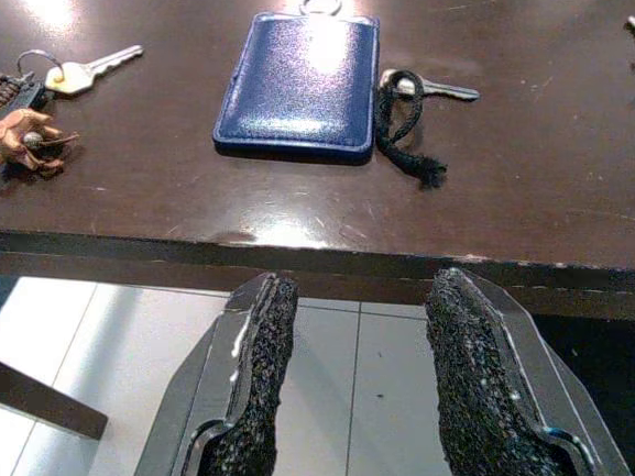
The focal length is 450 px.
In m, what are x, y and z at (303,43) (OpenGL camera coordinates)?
(-0.007, 0.099, -0.227)

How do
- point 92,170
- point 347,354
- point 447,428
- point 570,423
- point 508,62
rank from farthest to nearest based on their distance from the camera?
point 347,354 → point 508,62 → point 92,170 → point 447,428 → point 570,423

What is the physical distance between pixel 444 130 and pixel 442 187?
3.5cm

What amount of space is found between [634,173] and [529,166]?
0.043m

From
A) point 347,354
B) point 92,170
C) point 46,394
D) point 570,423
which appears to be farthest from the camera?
point 347,354

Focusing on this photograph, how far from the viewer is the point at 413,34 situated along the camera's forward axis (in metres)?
0.248

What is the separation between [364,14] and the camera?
0.260 meters

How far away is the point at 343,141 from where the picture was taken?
0.192 m

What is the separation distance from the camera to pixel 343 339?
87.5 cm

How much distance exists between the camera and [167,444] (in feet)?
0.205

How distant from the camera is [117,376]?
836 millimetres

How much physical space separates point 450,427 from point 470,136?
0.495 feet

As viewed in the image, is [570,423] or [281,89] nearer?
[570,423]

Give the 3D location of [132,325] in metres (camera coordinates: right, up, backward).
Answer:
(-0.368, -0.176, -0.890)

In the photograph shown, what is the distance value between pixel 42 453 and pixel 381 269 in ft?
2.810

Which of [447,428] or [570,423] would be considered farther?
[447,428]

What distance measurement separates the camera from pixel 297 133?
0.195 meters

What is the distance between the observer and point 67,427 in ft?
2.324

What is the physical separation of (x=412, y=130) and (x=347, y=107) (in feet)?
0.106

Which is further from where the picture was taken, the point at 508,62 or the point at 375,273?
the point at 508,62

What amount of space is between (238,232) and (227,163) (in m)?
0.037

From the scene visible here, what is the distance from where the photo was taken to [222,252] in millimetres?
175

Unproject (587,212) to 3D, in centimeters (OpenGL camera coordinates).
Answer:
(10.9, 1.0, -17.9)
